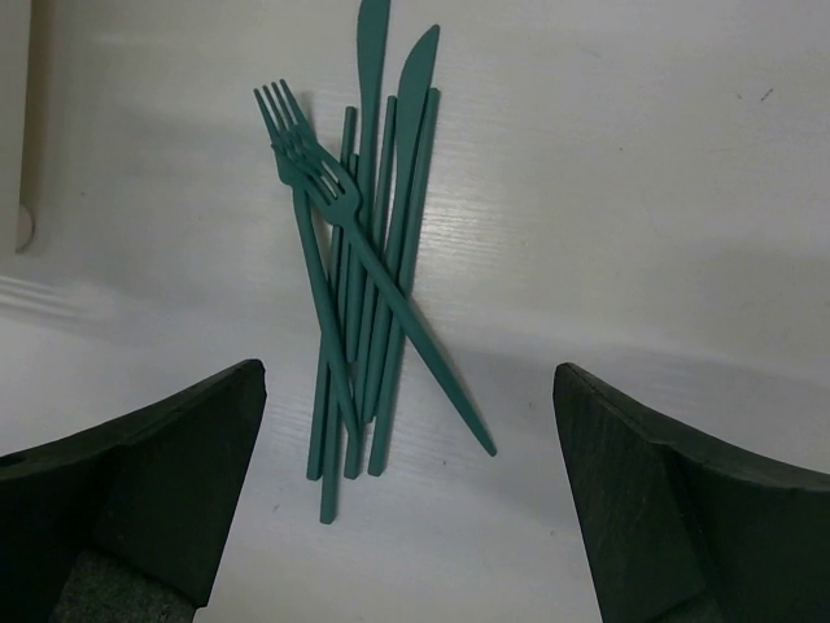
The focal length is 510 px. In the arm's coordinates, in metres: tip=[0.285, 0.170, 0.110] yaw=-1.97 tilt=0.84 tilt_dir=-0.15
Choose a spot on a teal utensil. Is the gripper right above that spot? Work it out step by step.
Teal utensil: at (381, 435)
Going straight down, the gripper lands at: (469, 335)
Error right in the image ≈ -0.043 m
Error up in the image ≈ -0.051 m
Image right, in the arm's axes = (cos(yaw), sin(yaw)) = (cos(-1.97), sin(-1.97)) = (-0.389, -0.921)
Image up, in the arm's axes = (-sin(yaw), cos(yaw)) = (0.921, -0.389)
Move = error right × image right + error up × image up = -0.043 × (-0.389, -0.921) + (-0.051) × (0.921, -0.389) = (-0.030, 0.059) m
Target = tip + move = (0.285, 0.170) + (-0.030, 0.059) = (0.255, 0.229) m
Length of the move = √((-0.030)² + 0.059²) = 0.066 m
Lined up (within 0.02 m)? 0.066 ≥ 0.02, so no
